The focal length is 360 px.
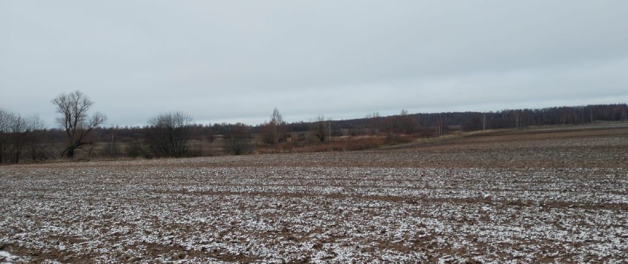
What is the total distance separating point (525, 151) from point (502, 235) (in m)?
23.6

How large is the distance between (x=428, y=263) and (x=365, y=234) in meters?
1.98

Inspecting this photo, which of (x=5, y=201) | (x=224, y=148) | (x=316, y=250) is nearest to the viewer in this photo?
(x=316, y=250)

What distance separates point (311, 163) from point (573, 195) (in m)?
16.6

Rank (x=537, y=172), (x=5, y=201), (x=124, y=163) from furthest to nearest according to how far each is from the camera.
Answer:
(x=124, y=163) > (x=537, y=172) > (x=5, y=201)

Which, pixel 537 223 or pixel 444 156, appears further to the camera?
pixel 444 156

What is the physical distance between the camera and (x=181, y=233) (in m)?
8.97

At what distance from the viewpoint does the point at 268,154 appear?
4034cm

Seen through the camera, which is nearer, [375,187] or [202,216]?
[202,216]

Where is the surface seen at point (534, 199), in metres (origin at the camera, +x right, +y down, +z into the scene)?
(6.82, 2.10, 11.08)

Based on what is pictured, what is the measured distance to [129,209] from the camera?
1183cm

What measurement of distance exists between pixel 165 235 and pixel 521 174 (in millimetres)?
14999

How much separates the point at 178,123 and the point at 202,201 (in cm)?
4809

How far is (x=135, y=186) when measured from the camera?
55.6ft

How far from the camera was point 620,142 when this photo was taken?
3138cm

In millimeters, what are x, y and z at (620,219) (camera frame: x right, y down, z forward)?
(7347, 2098, 8602)

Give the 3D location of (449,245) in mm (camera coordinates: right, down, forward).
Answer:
(2787, 2343, 7395)

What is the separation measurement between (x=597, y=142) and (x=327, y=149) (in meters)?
27.9

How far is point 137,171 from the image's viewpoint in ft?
78.8

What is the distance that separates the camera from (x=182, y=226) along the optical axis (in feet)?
31.3

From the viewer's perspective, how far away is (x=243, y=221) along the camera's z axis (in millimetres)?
9852

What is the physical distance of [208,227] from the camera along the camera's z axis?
370 inches

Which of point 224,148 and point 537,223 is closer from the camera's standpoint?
point 537,223
